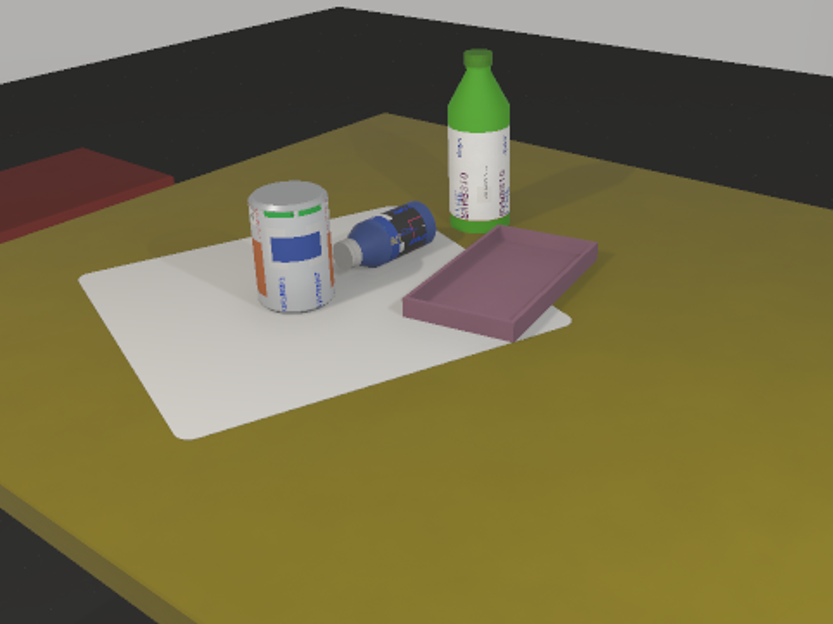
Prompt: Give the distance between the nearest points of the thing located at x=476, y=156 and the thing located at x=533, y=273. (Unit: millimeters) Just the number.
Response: 25

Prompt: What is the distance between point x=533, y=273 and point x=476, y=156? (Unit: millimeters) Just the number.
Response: 156

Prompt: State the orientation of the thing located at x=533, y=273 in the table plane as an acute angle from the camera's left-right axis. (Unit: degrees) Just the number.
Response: 60

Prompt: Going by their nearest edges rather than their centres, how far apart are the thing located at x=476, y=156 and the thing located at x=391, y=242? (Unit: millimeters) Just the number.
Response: 56

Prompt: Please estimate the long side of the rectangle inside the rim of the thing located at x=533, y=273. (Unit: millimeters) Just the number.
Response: 193

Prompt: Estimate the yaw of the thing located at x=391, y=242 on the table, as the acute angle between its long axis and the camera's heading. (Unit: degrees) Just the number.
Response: 44

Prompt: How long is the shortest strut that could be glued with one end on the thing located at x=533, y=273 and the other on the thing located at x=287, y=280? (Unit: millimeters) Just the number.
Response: 76

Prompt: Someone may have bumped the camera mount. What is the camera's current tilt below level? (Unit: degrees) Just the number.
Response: 27

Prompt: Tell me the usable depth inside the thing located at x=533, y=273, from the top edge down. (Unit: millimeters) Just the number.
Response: 15

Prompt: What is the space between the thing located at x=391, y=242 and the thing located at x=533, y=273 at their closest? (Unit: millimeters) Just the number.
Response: 49

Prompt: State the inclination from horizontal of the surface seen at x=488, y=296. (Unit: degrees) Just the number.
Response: 0

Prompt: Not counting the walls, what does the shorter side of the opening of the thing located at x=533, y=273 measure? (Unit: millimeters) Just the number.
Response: 106

